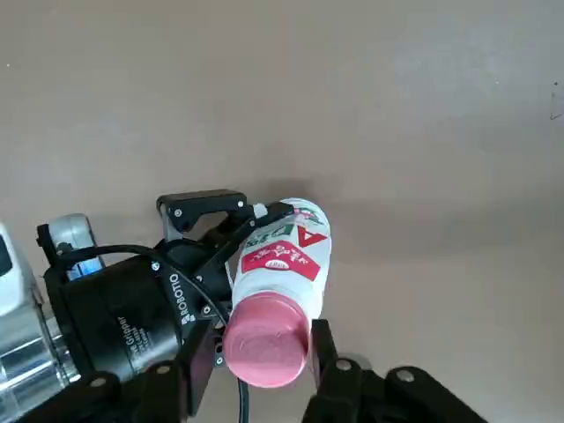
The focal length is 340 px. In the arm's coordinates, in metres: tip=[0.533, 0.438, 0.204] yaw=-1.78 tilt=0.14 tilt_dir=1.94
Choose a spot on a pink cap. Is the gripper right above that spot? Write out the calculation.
Pink cap: pixel (263, 340)
Where the gripper would land: (264, 332)
Offset right in the image ≈ 0.001 m
Offset up in the image ≈ 0.000 m
Image right, in the arm's axes = (cos(yaw), sin(yaw)) = (cos(-1.78), sin(-1.78)) = (-0.208, -0.978)
Image up, in the arm's axes = (-sin(yaw), cos(yaw)) = (0.978, -0.208)
Move = offset right × image right + offset up × image up = 0.001 × (-0.208, -0.978) + 0.000 × (0.978, -0.208) = (0.000, -0.001) m
Goal = tip + move = (0.533, 0.438) + (0.000, -0.001) = (0.533, 0.437) m
Distance to move = √(0.000² + (-0.001)²) = 0.001 m
Lined up (within 0.02 m)? 0.001 < 0.02, so yes
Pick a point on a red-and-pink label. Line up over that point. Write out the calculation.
Red-and-pink label: pixel (287, 249)
Where the gripper would land: (264, 332)
Offset right in the image ≈ 0.005 m
Offset up in the image ≈ 0.023 m
Image right, in the arm's axes = (cos(yaw), sin(yaw)) = (cos(-1.78), sin(-1.78)) = (-0.208, -0.978)
Image up, in the arm's axes = (-sin(yaw), cos(yaw)) = (0.978, -0.208)
Move = offset right × image right + offset up × image up = 0.005 × (-0.208, -0.978) + 0.023 × (0.978, -0.208) = (0.021, -0.010) m
Goal = tip + move = (0.533, 0.438) + (0.021, -0.010) = (0.554, 0.428) m
Distance to move = √(0.021² + (-0.010)²) = 0.023 m
Already lined up (within 0.02 m)? 0.023 ≥ 0.02, so no
